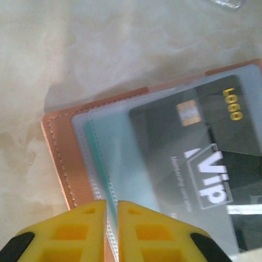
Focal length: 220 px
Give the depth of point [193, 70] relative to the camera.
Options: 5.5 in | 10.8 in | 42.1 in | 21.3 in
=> 5.5 in
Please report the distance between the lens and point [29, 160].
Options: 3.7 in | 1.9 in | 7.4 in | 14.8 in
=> 3.7 in
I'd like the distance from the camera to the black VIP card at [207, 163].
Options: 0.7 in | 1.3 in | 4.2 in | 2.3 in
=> 4.2 in
